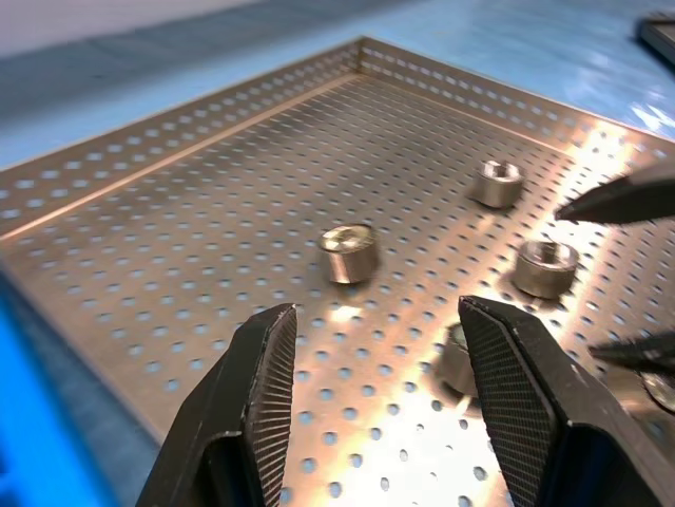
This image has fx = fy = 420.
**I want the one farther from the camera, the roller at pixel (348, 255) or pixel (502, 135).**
Pixel (502, 135)

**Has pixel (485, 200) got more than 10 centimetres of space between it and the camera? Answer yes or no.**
Yes

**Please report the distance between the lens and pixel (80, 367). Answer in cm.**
About 20.0 centimetres

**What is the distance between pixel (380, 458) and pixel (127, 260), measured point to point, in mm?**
About 183 millimetres

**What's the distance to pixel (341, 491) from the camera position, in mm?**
About 165 millimetres

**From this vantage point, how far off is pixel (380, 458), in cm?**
About 17.5 centimetres

